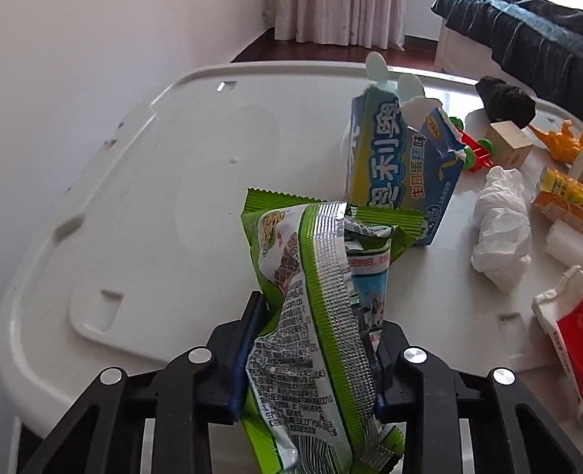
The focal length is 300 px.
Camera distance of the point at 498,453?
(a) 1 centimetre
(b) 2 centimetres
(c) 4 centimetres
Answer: (c)
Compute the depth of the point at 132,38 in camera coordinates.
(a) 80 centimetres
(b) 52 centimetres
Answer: (b)
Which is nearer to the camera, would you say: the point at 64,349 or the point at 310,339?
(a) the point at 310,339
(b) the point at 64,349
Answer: (a)
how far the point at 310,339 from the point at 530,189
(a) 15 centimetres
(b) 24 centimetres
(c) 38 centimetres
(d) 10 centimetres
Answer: (b)
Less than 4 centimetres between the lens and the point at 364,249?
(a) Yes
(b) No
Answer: (b)
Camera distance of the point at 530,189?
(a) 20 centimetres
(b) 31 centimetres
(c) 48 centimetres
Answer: (a)
